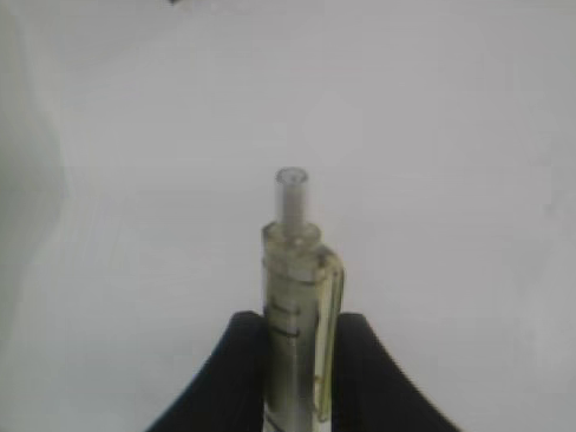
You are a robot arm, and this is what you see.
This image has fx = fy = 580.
how far away is point (x=348, y=235) from the camera in this shot
Answer in cm. Tell me briefly. Answer: The depth at point (x=348, y=235) is 25.8 centimeters.
What's the camera's distance to point (x=82, y=244) in cm? Tell me briefly. Answer: The camera is separated from point (x=82, y=244) by 24.9 centimeters.
Tell me how far into the scene point (x=554, y=261) sits, measured from the camera. Answer in cm. Use a full sentence. Answer: The distance between the camera and point (x=554, y=261) comes out to 26.4 centimeters.
What's the distance to point (x=437, y=73) from the camera position in cm? Tell me briefly. Answer: Looking through the camera, point (x=437, y=73) is about 26.7 centimeters away.
Work out how far point (x=537, y=192) is from the camera's viewpoint. Answer in cm. Tell me briefly. Answer: The depth at point (x=537, y=192) is 26.6 centimeters.
Determine whether point (x=34, y=95) is positioned at a distance of less than 10 centimeters from the camera. Write 1 for yes and 0 for no. Answer: 0
Checking: how far is point (x=34, y=95) from point (x=432, y=349) in cm? Tell me briefly. Answer: distance from point (x=34, y=95) to point (x=432, y=349) is roughly 20.5 centimeters
Estimate, in the real 3D scene, the distance from point (x=537, y=192) to point (x=82, y=244). Answer in cm. Tell me briefly. Answer: As the crow flies, point (x=537, y=192) to point (x=82, y=244) is 20.4 centimeters.
